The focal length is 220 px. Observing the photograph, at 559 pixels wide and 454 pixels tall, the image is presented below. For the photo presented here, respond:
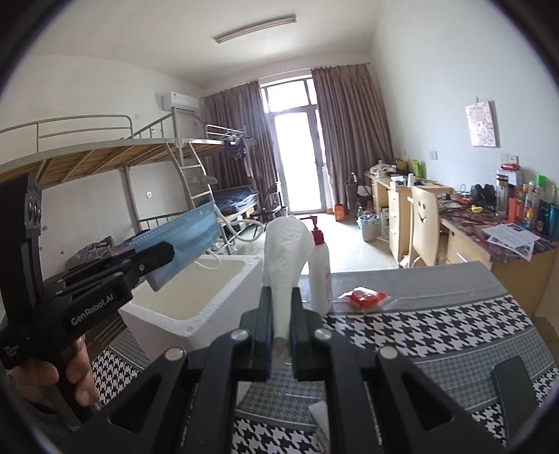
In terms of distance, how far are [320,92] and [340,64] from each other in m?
0.73

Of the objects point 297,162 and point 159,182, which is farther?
point 297,162

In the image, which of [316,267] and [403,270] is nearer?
[316,267]

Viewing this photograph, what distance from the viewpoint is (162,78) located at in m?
2.41

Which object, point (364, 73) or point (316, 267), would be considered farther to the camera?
point (364, 73)

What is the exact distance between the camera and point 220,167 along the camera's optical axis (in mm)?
3927

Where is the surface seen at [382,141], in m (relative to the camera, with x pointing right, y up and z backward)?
(1.748, 1.646, -3.083)

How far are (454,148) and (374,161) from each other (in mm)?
2159

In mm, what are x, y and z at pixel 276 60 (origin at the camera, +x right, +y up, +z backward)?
(-71, 3238, -2907)

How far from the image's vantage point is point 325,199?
151.58 inches

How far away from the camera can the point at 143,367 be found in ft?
0.96

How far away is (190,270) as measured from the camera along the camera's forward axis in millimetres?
355

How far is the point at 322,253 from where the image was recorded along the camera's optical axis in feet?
1.20

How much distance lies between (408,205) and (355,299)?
149.8 centimetres

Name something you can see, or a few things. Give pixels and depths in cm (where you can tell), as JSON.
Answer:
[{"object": "dark phone", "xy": [513, 384]}, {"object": "white soft packet", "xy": [284, 251], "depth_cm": 13.3}, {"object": "red snack packet", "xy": [365, 297], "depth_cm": 38.9}, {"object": "table", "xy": [419, 331], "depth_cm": 29.1}, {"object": "bunk bed", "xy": [105, 164], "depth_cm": 148.3}, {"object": "foam box", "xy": [195, 314]}]

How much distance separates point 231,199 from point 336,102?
97.43 inches

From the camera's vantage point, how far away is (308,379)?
2.59 inches

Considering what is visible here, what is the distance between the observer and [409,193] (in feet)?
4.87
